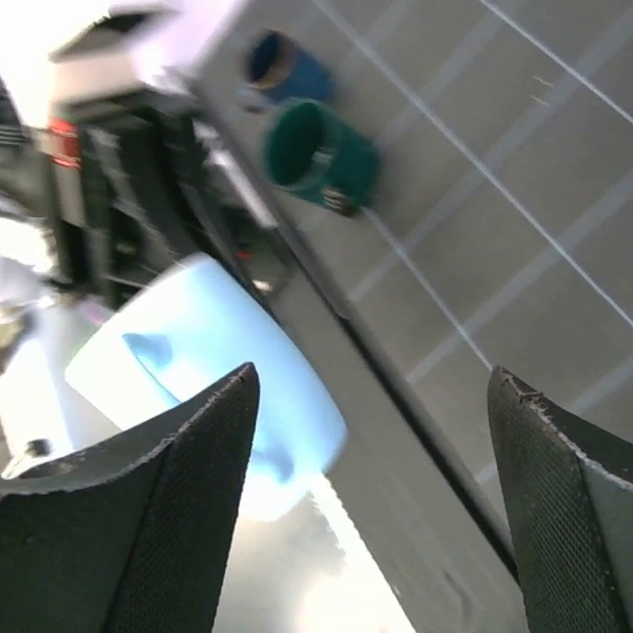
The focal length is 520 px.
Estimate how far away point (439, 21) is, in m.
0.520
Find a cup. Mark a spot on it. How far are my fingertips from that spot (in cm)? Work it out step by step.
Where the fingertips would meet: at (372, 376), depth ≈ 14.9 cm
Cup: at (313, 139), depth ≈ 52.9 cm
Forward = object depth − fingertip depth = 52.9 − 14.9 = 38.0 cm
Right of the fingertips ≈ -6.6 cm
Down from the fingertips ≈ -19.4 cm
Straight-line distance = √(forward² + right² + down²) = √(38.0² + (-6.6)² + (-19.4)²) = 43.2 cm
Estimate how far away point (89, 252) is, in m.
0.254
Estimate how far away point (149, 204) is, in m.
0.224
